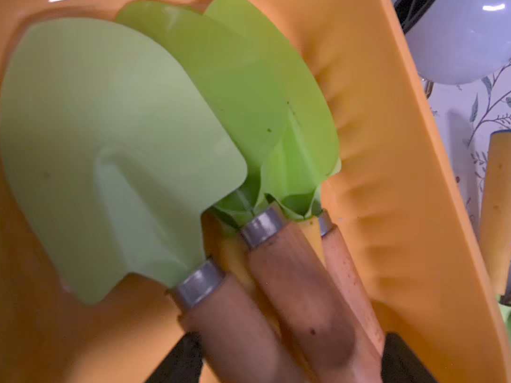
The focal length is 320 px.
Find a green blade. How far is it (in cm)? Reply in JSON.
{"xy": [121, 155], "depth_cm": 10.6}
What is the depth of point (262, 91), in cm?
12.6
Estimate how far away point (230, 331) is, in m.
0.097
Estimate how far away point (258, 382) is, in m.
0.097
